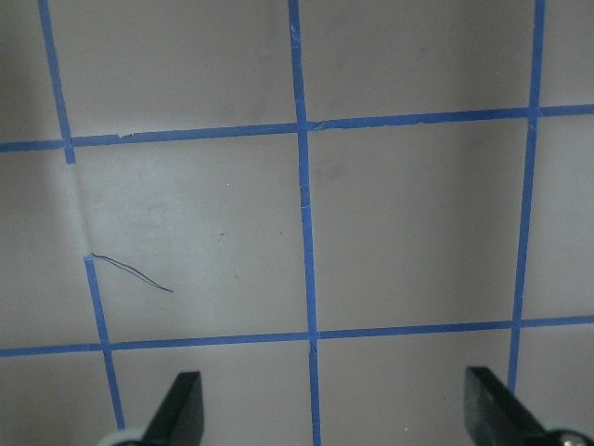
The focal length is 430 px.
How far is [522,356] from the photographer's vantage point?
51.5cm

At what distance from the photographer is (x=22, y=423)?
54.1cm

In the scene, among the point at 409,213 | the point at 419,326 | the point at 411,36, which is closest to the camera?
the point at 411,36

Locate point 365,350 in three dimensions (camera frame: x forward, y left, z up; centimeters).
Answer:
(51.4, -7.9, -15.2)

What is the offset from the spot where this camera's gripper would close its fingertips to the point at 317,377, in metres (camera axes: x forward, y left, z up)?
(0.363, -0.011, -0.130)

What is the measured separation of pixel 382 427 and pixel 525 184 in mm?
338

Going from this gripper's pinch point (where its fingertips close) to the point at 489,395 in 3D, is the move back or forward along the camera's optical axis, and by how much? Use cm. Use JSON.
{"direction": "back", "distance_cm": 3.5}

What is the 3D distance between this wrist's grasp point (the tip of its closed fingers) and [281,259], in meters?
0.326

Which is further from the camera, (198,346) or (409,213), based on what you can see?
(198,346)

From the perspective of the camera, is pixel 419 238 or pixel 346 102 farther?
pixel 419 238

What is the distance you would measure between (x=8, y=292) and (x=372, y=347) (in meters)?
0.427

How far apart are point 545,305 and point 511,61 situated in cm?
27.5

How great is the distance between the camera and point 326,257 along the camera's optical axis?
48.4 cm

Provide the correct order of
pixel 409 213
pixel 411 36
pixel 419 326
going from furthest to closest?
pixel 419 326 > pixel 409 213 > pixel 411 36

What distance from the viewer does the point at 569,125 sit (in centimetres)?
44.6

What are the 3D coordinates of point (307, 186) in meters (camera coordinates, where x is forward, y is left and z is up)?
(0.463, -0.009, 0.039)

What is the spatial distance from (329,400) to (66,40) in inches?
19.36

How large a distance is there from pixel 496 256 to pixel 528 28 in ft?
0.778

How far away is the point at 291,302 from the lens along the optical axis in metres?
0.498

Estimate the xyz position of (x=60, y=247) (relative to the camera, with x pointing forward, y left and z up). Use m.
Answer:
(0.480, 0.265, -0.027)

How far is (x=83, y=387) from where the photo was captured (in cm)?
52.7

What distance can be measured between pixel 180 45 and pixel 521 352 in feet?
1.681

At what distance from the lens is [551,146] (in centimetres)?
45.2

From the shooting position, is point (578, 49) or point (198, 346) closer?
point (578, 49)

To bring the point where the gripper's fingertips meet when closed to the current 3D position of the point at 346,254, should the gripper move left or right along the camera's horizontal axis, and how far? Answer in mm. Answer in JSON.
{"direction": "right", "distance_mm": 41}

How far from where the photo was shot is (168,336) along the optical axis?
20.04 inches

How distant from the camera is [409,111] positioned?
1.453 feet
